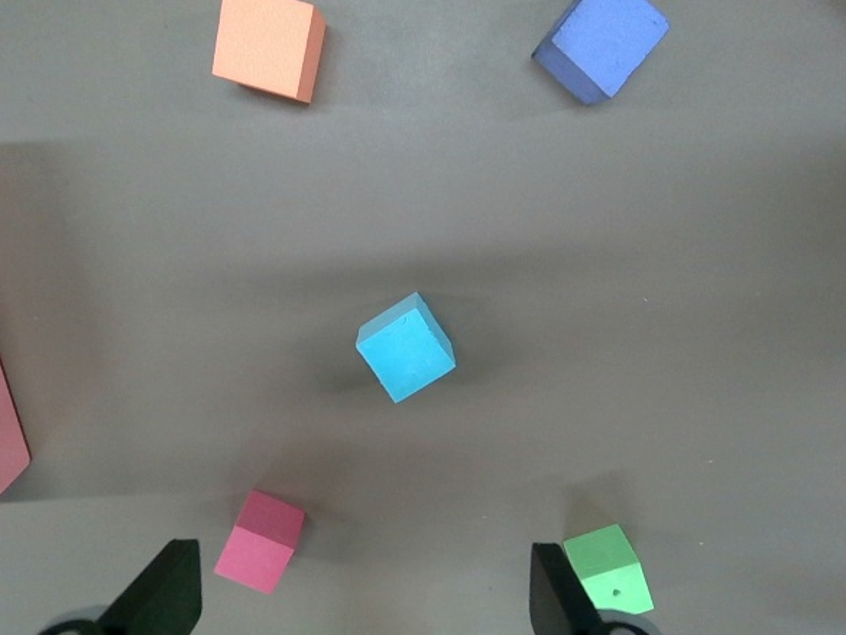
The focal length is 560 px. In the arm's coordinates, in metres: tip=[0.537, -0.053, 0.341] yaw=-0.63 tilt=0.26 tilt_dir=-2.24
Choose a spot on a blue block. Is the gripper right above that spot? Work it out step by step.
Blue block: at (609, 29)
Spot straight below the gripper: (395, 277)
Offset right in the image: about 0.150 m
Offset up in the image: about 0.183 m
Image right, in the arm's axes = (cos(yaw), sin(yaw)) = (cos(-0.63), sin(-0.63)) = (0.808, -0.589)
Image up, in the arm's axes = (-sin(yaw), cos(yaw)) = (0.589, 0.808)
Move = offset right * image right + offset up * image up = 0.150 * (0.808, -0.589) + 0.183 * (0.589, 0.808) = (0.229, 0.060) m
Target = tip + move = (0.537, -0.053) + (0.229, 0.060) = (0.766, 0.007) m
Length of the move = sqrt(0.229^2 + 0.060^2) = 0.237 m
Lined up (within 0.02 m)? 0.237 >= 0.02, so no
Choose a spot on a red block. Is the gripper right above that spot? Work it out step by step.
Red block: at (259, 550)
Spot straight below the gripper: (395, 277)
Offset right in the image: about -0.129 m
Offset up in the image: about -0.239 m
Image right, in the arm's axes = (cos(yaw), sin(yaw)) = (cos(-0.63), sin(-0.63)) = (0.808, -0.589)
Image up, in the arm's axes = (-sin(yaw), cos(yaw)) = (0.589, 0.808)
Move = offset right * image right + offset up * image up = -0.129 * (0.808, -0.589) + (-0.239) * (0.589, 0.808) = (-0.245, -0.117) m
Target = tip + move = (0.537, -0.053) + (-0.245, -0.117) = (0.292, -0.170) m
Length of the move = sqrt((-0.245)^2 + (-0.117)^2) = 0.272 m
Lined up (within 0.02 m)? 0.272 >= 0.02, so no
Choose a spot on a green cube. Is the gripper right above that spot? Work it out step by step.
Green cube: at (606, 564)
Spot straight below the gripper: (395, 277)
Offset right in the image: about 0.196 m
Offset up in the image: about -0.268 m
Image right, in the arm's axes = (cos(yaw), sin(yaw)) = (cos(-0.63), sin(-0.63)) = (0.808, -0.589)
Image up, in the arm's axes = (-sin(yaw), cos(yaw)) = (0.589, 0.808)
Move = offset right * image right + offset up * image up = 0.196 * (0.808, -0.589) + (-0.268) * (0.589, 0.808) = (0.001, -0.332) m
Target = tip + move = (0.537, -0.053) + (0.001, -0.332) = (0.538, -0.385) m
Length of the move = sqrt(0.001^2 + (-0.332)^2) = 0.332 m
Lined up (within 0.02 m)? 0.332 >= 0.02, so no
